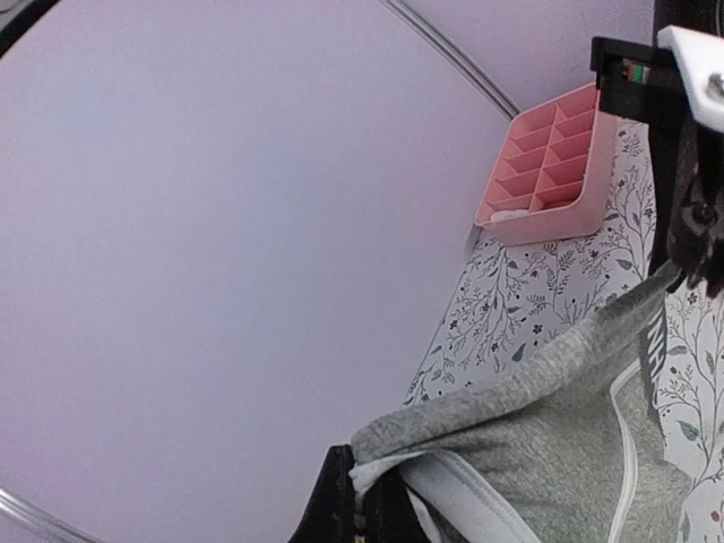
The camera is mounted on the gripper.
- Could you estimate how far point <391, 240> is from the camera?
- 70 centimetres.
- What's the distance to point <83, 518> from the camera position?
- 42 centimetres.
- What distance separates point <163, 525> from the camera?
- 48 centimetres.
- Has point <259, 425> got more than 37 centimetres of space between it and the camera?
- Yep.
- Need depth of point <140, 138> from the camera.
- 51 centimetres.
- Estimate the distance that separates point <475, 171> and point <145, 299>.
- 69 centimetres.
